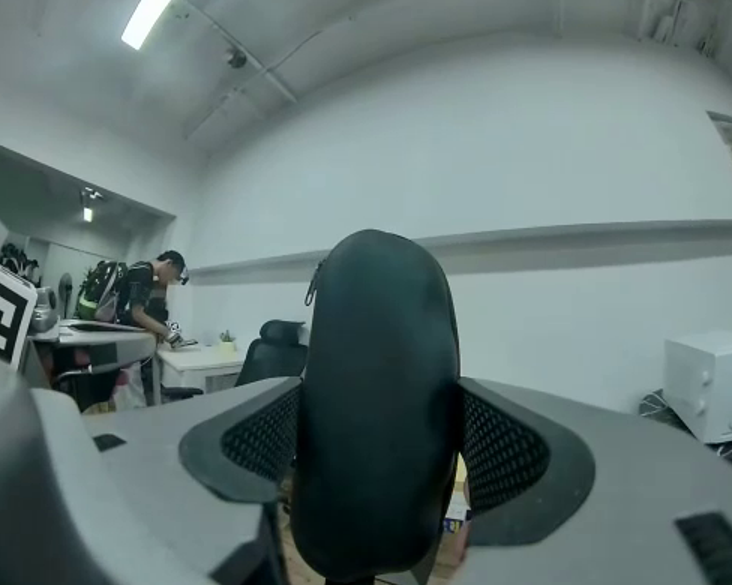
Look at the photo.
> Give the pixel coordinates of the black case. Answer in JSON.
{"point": [375, 404]}
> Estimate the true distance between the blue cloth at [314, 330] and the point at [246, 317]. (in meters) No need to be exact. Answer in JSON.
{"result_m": null}
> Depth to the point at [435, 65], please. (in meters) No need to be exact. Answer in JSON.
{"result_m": 1.10}
